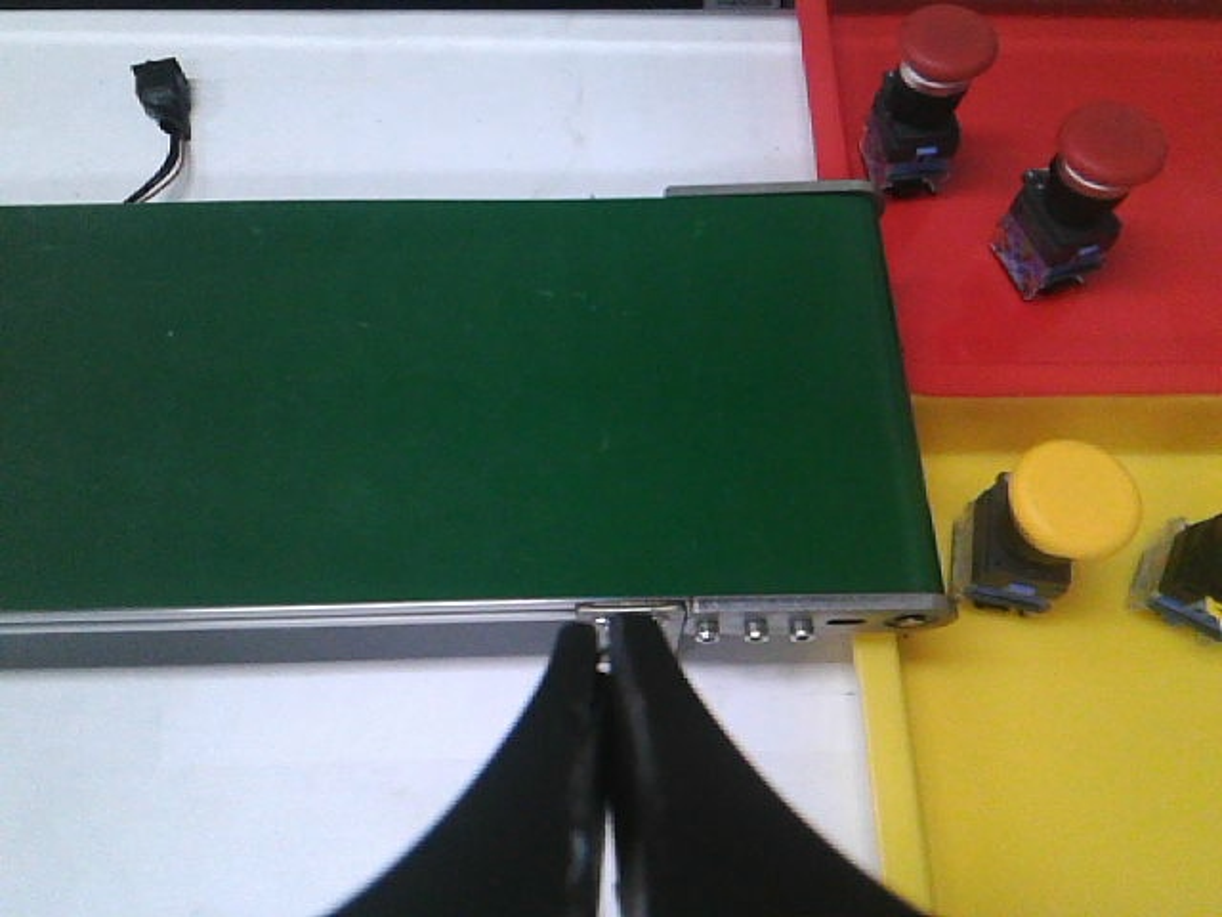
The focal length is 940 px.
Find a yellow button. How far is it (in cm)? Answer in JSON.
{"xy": [1075, 501], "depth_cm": 28.0}
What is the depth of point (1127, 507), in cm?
28.0
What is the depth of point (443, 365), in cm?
31.0
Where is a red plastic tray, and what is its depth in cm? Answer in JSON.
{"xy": [1138, 329], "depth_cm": 39.0}
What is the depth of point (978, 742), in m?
0.32
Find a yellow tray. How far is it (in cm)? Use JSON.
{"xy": [1045, 749], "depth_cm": 32.1}
